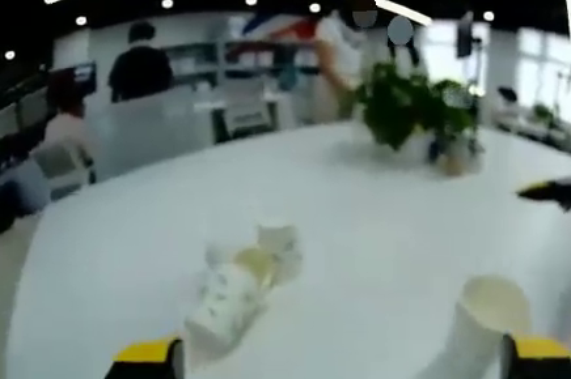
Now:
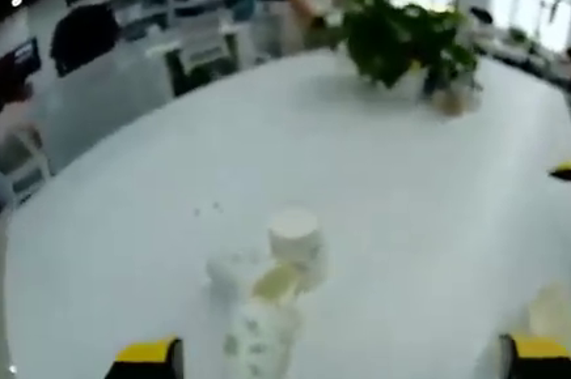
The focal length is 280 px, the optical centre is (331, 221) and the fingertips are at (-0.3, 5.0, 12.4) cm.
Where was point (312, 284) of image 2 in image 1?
[284, 277]
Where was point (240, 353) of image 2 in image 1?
[208, 299]
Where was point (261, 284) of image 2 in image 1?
[239, 256]
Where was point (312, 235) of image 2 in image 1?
[288, 229]
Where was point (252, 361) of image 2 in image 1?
[214, 306]
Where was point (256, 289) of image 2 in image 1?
[235, 259]
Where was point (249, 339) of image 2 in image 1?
[218, 289]
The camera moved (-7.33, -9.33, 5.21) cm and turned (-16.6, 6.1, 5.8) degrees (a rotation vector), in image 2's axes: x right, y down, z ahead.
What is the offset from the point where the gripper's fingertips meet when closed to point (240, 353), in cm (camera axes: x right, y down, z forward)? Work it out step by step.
In image 1: (208, 299)
Lens distortion: large, but it has little effect on this depth
With the camera's turn undone = (208, 299) rotated by (16.6, -6.1, -5.8) degrees = (182, 231)
Parallax in y = 231 - 353 = -122 px
Pixels from centre = 231 - 221 = 10 px
Depth = (focal length · move down - pixels from centre · move ahead) / parallax = (280 · (-9.33) - 10 · 5.21) / (-122) = (-2612.4 - 52.1) / (-122) = -2664.5 / (-122) = 21.8 cm
Right of the camera ≈ -8.1 cm
Down from the camera ≈ 11.6 cm
Offset = (right, down, depth) - fingertips = (-8.1, 11.6, 21.8) - (-0.3, 5.0, 12.4) = (-7.8, 6.6, 9.4) cm
Would closing now pinch that exact spot? no
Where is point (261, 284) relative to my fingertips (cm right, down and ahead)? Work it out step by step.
In image 1: (239, 256)
Lens distortion: small
With the camera's turn undone = (239, 256) rotated by (16.6, -6.1, -5.8) degrees = (204, 185)
Parallax in y = 185 - 284 = -99 px
Pixels from centre = 185 - 221 = -36 px
Depth = (focal length · move down - pixels from centre · move ahead) / parallax = (280 · (-9.33) - (-36) · 5.21) / (-99) = (-2612.4 - (-187.56)) / (-99) = -2424.84 / (-99) = 24.5 cm
Right of the camera ≈ -6.4 cm
Down from the camera ≈ 5.7 cm
Offset = (right, down, depth) - fingertips = (-6.4, 5.7, 24.5) - (-0.3, 5.0, 12.4) = (-6.1, 0.7, 12.1) cm
Would closing now pinch that exact spot? no
